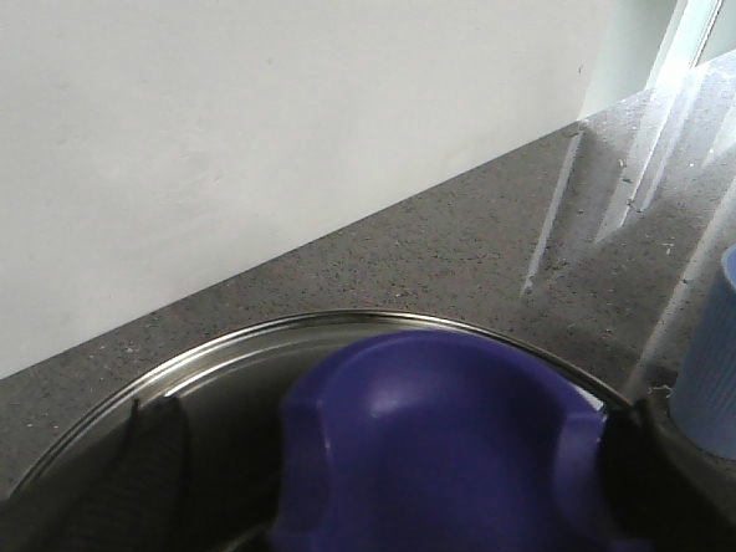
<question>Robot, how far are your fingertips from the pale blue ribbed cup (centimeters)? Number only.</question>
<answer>27.7</answer>
